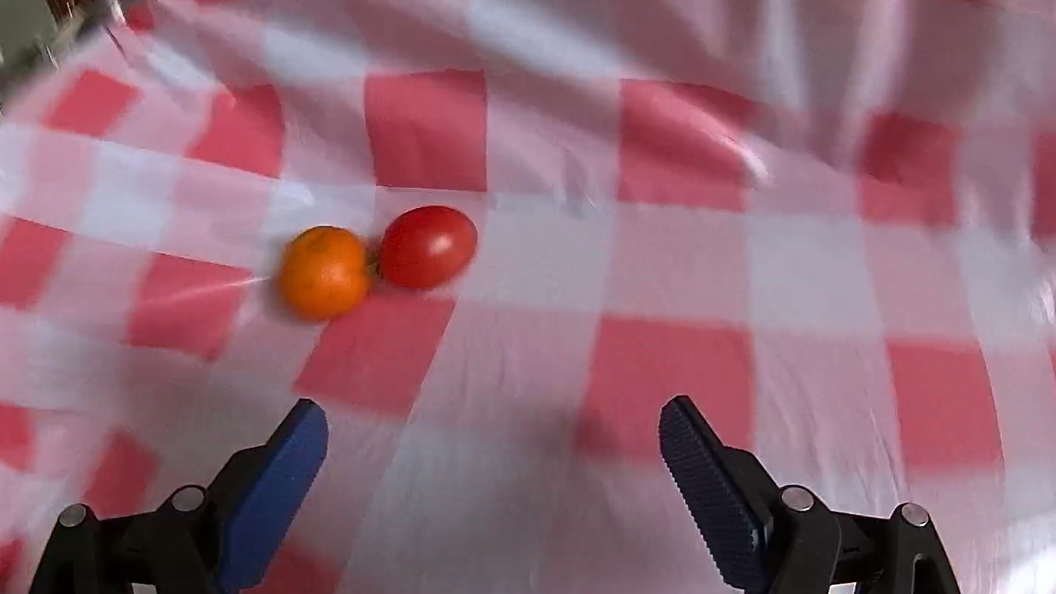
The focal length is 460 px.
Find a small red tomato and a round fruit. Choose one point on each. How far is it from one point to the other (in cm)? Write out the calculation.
Small red tomato: pixel (428, 247), depth ≈ 17.6 cm
Round fruit: pixel (325, 263), depth ≈ 17.2 cm
Offset in the image plane ≈ 4.1 cm
Depth offset = 17.6 - 17.2 = 0.4 cm
Distance = √(offset in the image plane² + depth offset²) = √(4.1² + 0.4²) = 4.1 cm
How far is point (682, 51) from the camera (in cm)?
14.5
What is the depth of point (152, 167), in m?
0.188
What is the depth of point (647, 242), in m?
0.180
